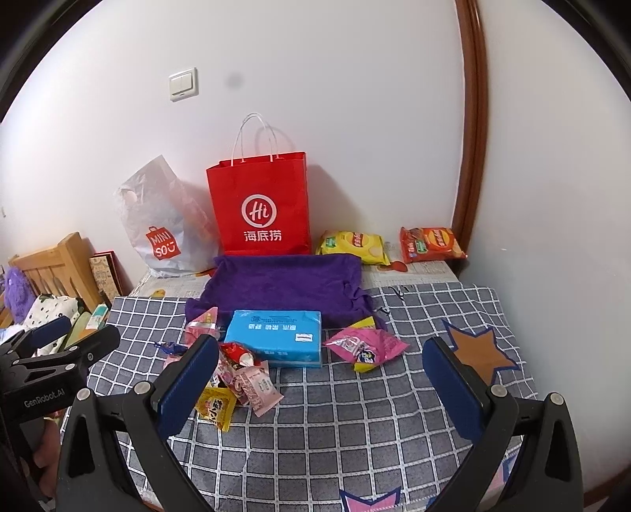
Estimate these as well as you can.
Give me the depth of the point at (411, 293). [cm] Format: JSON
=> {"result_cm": 52.1}
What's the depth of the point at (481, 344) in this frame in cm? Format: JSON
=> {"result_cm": 38.5}
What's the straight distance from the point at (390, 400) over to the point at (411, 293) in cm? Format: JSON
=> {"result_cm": 26.6}
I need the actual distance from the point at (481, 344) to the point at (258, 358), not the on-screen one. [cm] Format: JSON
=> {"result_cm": 41.5}
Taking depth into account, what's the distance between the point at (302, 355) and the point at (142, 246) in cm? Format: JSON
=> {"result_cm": 54.0}
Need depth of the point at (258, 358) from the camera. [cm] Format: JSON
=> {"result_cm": 36.1}
